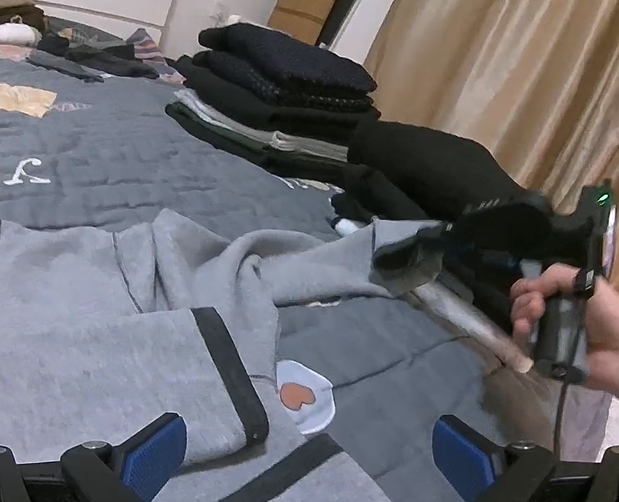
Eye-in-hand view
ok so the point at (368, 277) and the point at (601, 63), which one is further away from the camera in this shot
point at (601, 63)
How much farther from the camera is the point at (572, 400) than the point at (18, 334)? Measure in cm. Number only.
24.8
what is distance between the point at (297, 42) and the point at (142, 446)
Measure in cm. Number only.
80.7
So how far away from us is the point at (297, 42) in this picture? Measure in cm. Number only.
78.5
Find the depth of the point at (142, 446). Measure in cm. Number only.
10.2
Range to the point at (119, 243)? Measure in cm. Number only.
33.5
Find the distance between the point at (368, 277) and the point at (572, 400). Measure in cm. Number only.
29.2
